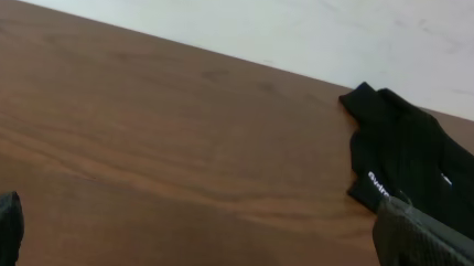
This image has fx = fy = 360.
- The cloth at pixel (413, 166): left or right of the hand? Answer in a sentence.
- For alignment with the cloth at pixel (413, 166), the direction of travel is right.
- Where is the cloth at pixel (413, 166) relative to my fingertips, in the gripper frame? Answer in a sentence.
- In the end effector's frame, the offset from the fingertips to the cloth at pixel (413, 166) is 25.8 cm right, 18.8 cm down and 28.4 cm forward.
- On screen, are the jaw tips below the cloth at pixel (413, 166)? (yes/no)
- Yes.
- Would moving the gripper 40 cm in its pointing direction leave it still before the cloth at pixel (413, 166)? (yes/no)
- no
